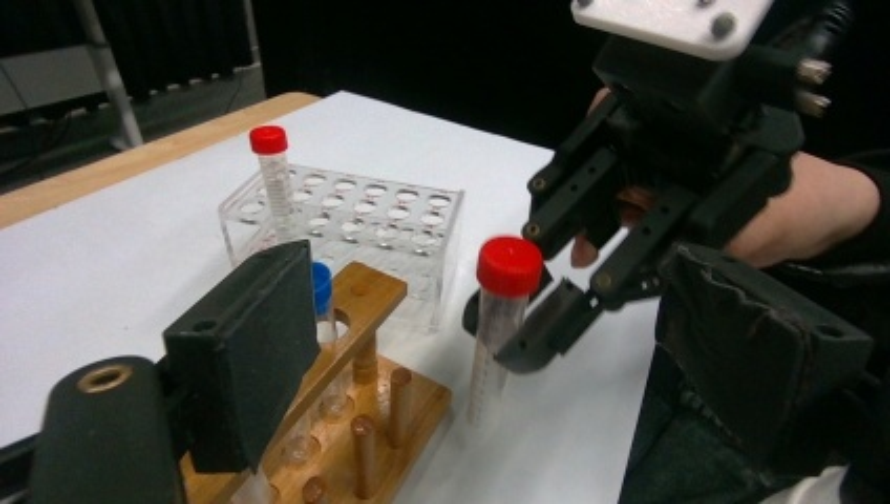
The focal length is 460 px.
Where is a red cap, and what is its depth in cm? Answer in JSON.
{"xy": [511, 261], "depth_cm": 14.8}
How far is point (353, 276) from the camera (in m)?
0.238
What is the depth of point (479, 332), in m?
0.171
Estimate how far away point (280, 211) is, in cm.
29.8
